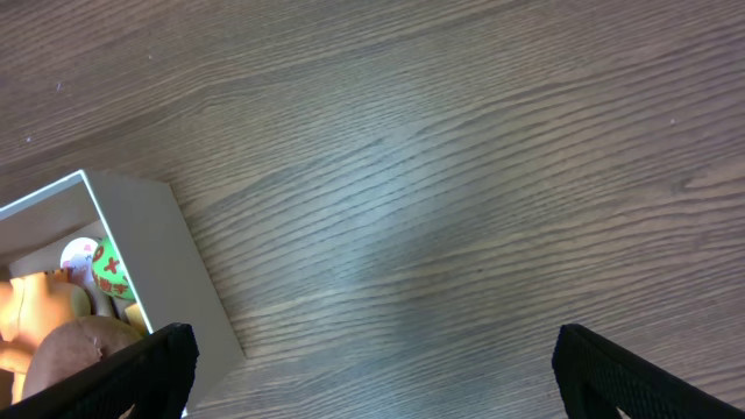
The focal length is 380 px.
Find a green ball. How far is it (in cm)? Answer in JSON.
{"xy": [110, 277], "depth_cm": 29.7}
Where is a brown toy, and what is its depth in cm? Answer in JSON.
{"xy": [42, 302], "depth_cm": 30.3}
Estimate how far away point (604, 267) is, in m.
0.34
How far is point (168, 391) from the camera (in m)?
0.08
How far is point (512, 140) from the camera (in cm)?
34.4
